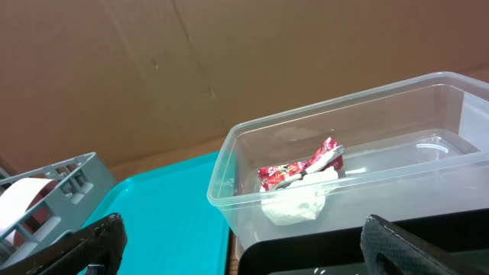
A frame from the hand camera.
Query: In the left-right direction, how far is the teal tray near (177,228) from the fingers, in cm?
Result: left by 10.3
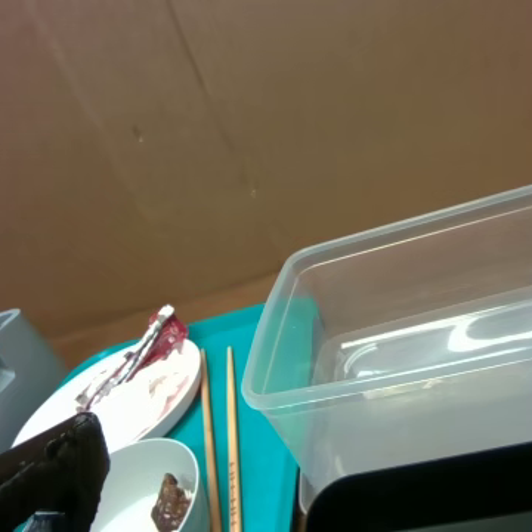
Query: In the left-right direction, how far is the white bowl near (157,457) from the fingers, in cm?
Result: left by 12.3
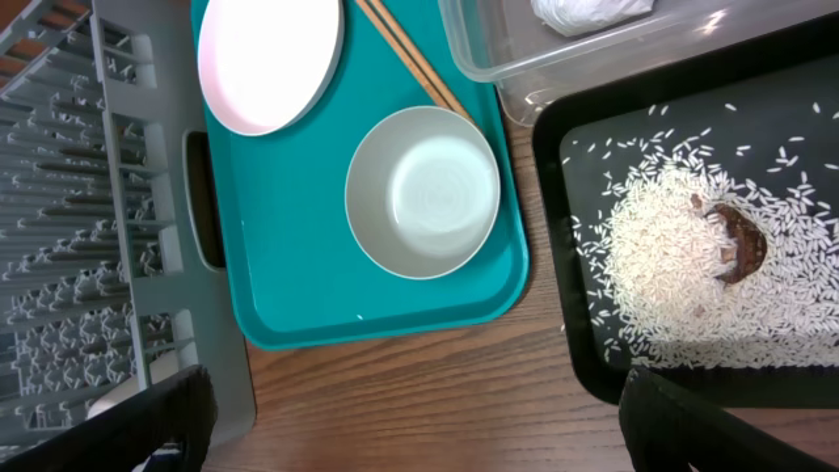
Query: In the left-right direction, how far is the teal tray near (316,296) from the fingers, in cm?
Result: left by 9.5
